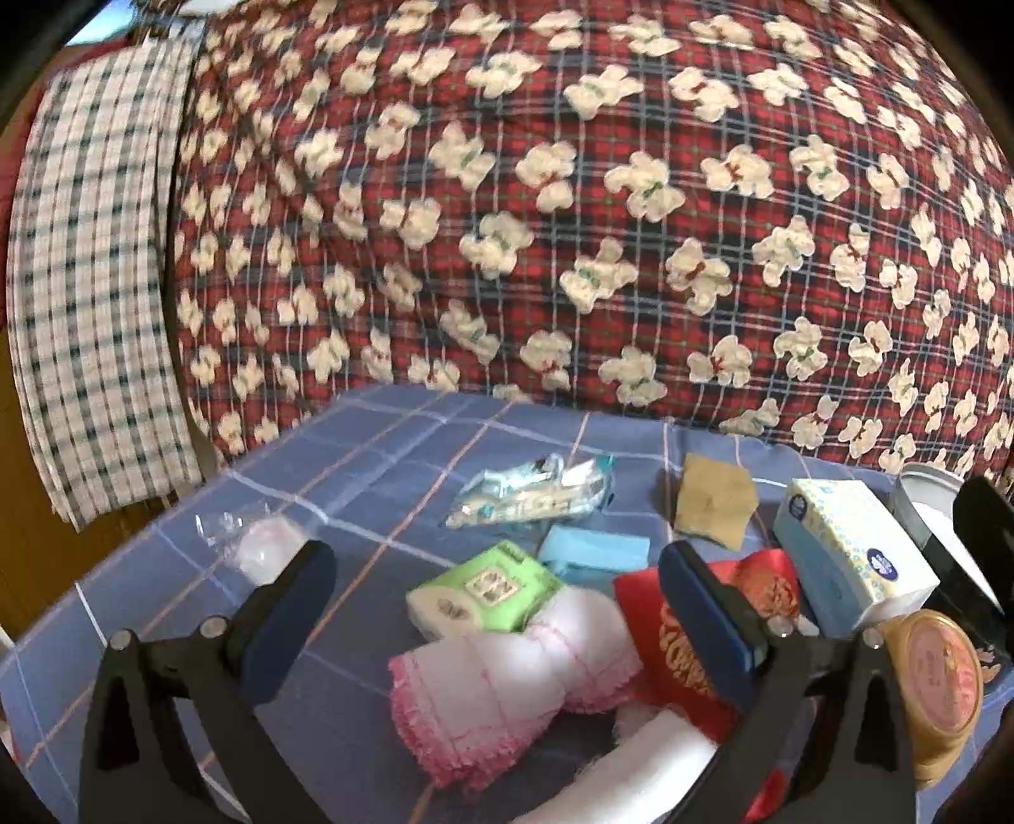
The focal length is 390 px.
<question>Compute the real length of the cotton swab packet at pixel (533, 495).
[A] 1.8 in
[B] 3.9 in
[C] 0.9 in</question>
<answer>[B] 3.9 in</answer>
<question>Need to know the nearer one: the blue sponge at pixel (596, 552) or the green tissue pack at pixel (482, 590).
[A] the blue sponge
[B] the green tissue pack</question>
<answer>[B] the green tissue pack</answer>
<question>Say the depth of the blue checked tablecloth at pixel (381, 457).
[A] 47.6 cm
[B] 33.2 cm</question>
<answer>[B] 33.2 cm</answer>
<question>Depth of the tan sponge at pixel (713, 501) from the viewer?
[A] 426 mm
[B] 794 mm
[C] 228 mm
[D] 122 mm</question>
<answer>[C] 228 mm</answer>
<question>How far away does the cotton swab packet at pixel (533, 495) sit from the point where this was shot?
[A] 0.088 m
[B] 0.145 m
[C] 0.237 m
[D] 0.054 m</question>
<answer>[C] 0.237 m</answer>
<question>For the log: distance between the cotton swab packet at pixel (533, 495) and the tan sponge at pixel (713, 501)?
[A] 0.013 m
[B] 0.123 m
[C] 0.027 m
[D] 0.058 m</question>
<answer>[B] 0.123 m</answer>
